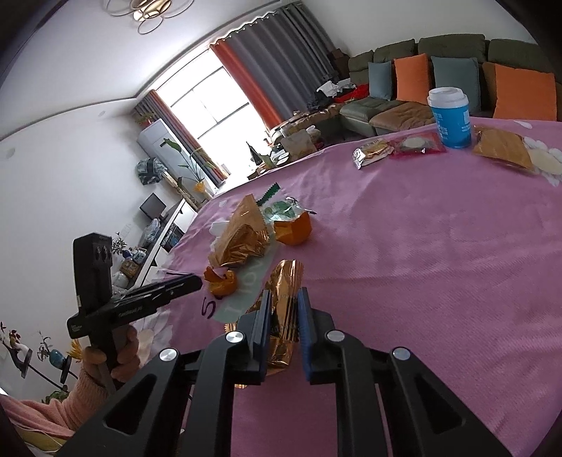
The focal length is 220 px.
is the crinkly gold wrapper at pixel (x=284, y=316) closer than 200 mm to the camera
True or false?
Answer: True
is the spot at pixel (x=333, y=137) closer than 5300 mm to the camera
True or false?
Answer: True
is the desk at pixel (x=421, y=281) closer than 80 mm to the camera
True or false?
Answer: False
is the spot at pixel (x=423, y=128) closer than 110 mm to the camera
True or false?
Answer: False
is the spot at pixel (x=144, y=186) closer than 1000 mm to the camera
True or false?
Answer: False
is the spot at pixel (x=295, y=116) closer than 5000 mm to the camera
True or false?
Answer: True
